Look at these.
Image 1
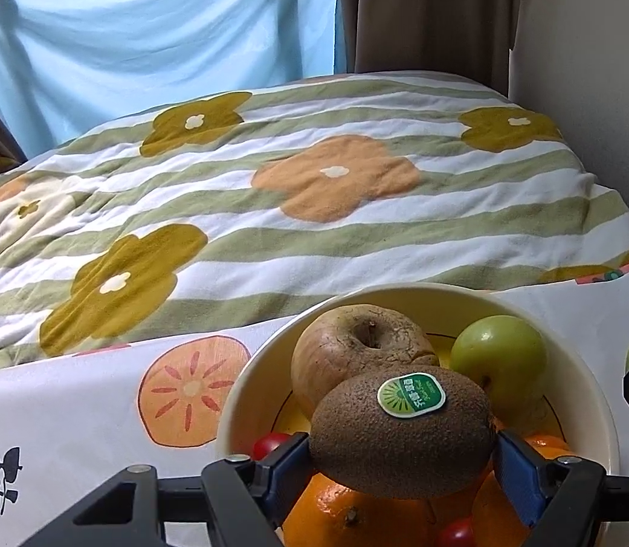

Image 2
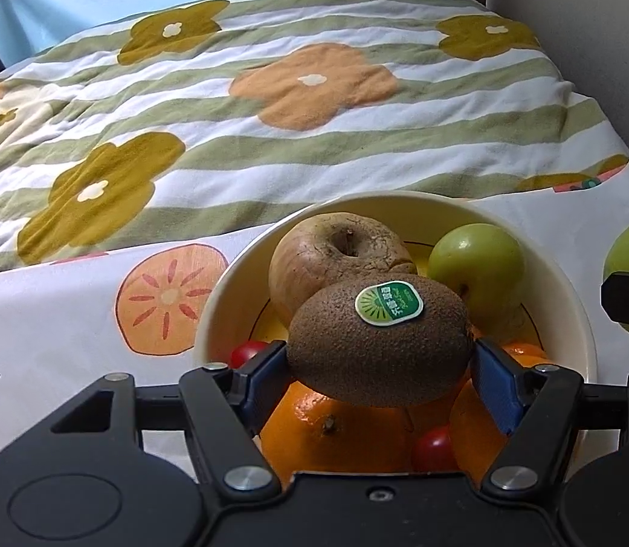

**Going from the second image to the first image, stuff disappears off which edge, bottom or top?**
Bottom

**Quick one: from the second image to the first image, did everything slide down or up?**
Down

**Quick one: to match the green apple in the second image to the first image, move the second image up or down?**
Down

